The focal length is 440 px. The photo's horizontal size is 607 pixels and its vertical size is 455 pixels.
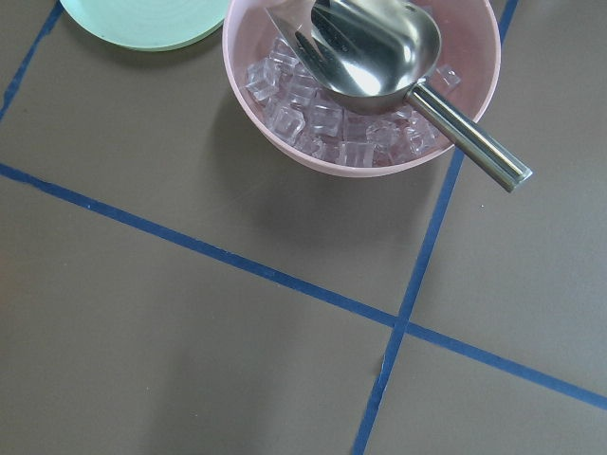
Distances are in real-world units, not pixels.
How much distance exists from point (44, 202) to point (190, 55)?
0.185 metres

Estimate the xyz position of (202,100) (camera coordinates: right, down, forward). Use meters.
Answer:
(-0.093, -0.114, 0.400)

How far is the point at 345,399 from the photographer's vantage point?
359 mm

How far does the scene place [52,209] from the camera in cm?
37.9

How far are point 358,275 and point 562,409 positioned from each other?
0.202 metres

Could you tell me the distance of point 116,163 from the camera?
388mm

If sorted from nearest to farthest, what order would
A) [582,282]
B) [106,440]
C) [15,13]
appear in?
[106,440] < [582,282] < [15,13]

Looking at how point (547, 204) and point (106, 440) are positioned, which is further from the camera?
point (547, 204)

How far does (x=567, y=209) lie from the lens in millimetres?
393

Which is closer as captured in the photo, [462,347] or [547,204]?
[462,347]

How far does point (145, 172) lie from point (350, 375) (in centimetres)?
24.8

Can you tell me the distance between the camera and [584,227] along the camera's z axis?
0.390 m

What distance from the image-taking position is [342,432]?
0.355 meters

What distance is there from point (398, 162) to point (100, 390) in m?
0.300

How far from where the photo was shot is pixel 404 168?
0.305 metres

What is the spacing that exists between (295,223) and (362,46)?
0.152m

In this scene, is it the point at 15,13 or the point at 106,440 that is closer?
the point at 106,440

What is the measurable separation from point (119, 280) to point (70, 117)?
156 mm

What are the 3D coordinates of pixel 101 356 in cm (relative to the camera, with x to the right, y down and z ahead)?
(-16.6, 10.7, 35.9)

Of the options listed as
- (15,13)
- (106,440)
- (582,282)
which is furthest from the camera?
(15,13)

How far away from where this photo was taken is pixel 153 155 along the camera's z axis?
0.390 metres

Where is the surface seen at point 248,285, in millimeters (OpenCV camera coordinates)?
(-47, 51, 373)

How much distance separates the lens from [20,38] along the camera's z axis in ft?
1.331
